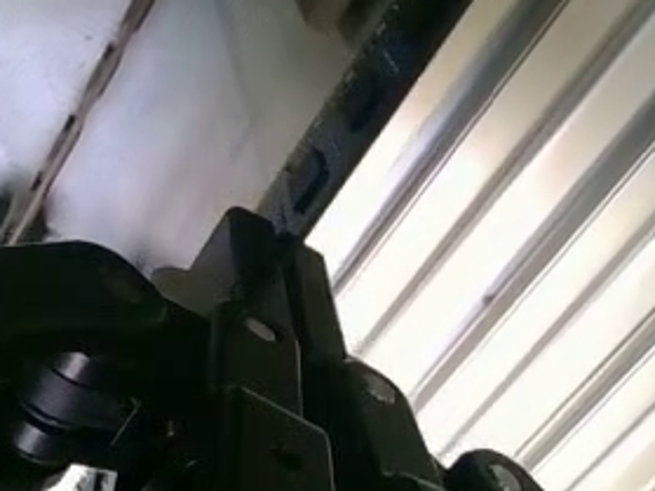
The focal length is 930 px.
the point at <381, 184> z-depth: 223mm
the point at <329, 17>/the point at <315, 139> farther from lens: the point at <329, 17>
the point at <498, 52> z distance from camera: 212mm
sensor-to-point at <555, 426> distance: 260mm
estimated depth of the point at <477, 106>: 217mm
